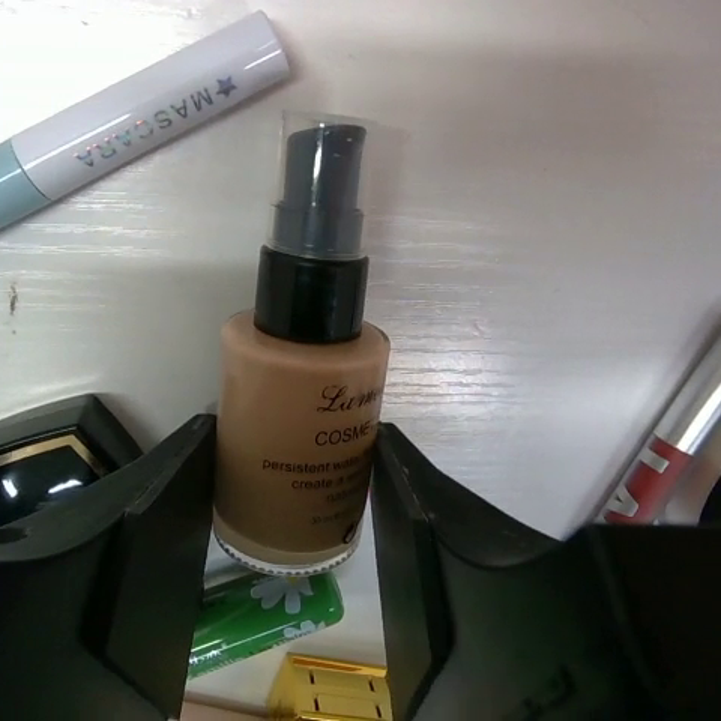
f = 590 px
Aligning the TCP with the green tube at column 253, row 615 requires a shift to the left.
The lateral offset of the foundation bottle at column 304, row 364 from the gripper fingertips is 0.4 centimeters to the right.
